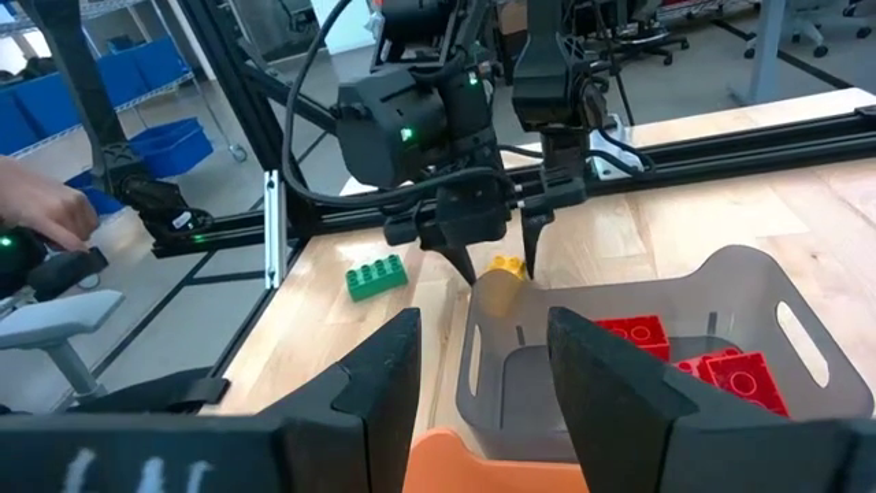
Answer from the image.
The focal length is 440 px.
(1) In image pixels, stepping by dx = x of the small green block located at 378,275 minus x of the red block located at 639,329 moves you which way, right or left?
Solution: left
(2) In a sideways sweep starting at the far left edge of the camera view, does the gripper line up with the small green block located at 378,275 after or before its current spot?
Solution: before
